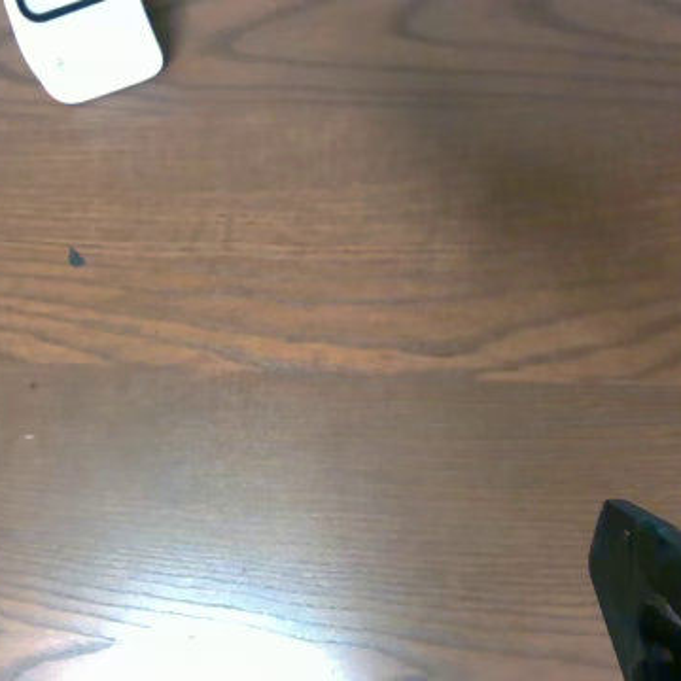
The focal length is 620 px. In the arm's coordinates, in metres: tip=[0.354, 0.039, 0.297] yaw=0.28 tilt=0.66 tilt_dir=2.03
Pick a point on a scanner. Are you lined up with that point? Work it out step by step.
Scanner: pixel (82, 44)
Where the gripper would land if lowered straight down: (337, 497)
Error right in the picture ≈ -0.165 m
Error up in the picture ≈ 0.296 m
Picture right, in the arm's axes = (cos(yaw), sin(yaw)) = (cos(0.28), sin(0.28)) = (0.961, 0.276)
Picture up, in the arm's axes = (-sin(yaw), cos(yaw)) = (-0.276, 0.961)
Move = error right · picture right + error up · picture up = -0.165 · (0.961, 0.276) + 0.296 · (-0.276, 0.961) = (-0.240, 0.239) m
New position = tip + move = (0.354, 0.039) + (-0.240, 0.239) = (0.114, 0.278) m
Distance to move = √((-0.240)² + 0.239²) = 0.339 m
Lined up (within 0.02 m)? 0.339 ≥ 0.02, so no
